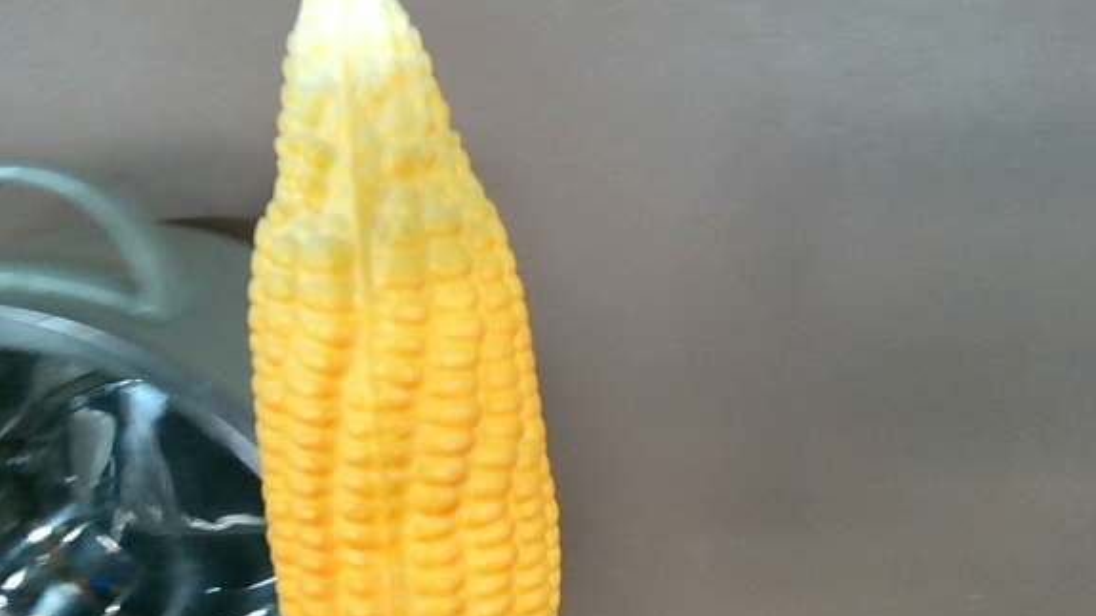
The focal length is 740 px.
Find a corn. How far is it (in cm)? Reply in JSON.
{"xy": [406, 485], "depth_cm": 10.4}
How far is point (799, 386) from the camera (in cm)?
33.4
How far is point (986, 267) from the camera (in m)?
0.312
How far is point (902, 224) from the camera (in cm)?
30.8
